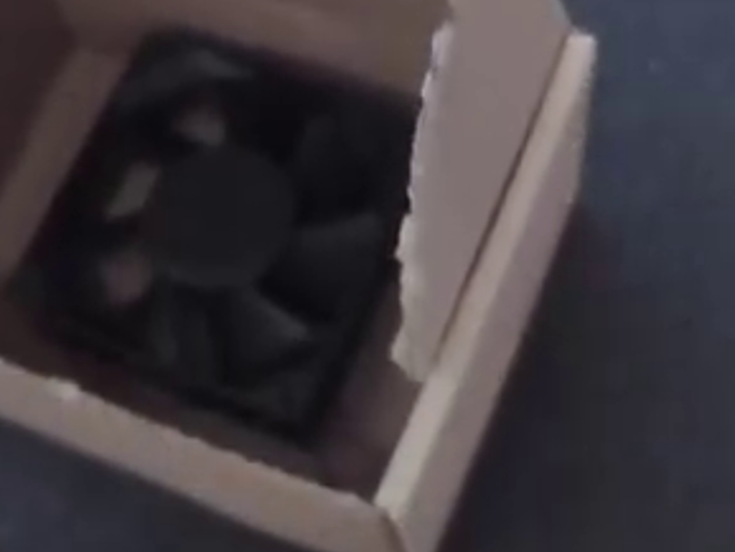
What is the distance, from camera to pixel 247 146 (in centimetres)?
39.5

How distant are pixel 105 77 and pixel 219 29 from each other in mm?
57

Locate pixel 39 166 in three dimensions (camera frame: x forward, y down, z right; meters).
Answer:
(0.426, -0.034, -0.102)

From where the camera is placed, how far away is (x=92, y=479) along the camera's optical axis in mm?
390

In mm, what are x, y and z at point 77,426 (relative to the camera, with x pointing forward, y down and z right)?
(353, 38, -74)

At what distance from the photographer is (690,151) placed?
0.413m

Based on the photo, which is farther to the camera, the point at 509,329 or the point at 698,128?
the point at 698,128

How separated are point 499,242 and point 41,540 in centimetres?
16.2

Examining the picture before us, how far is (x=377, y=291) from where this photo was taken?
392mm

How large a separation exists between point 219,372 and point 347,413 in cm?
3.9

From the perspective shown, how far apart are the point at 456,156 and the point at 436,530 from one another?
11.5cm

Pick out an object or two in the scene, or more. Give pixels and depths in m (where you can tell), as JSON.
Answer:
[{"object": "box", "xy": [484, 380]}, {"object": "fan", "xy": [217, 232], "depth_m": 0.380}]

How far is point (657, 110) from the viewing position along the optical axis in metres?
0.419

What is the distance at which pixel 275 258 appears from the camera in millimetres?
376

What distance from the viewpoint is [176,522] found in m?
0.383

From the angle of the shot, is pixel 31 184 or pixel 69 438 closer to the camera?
pixel 69 438

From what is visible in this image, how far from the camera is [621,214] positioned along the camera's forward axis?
407 millimetres
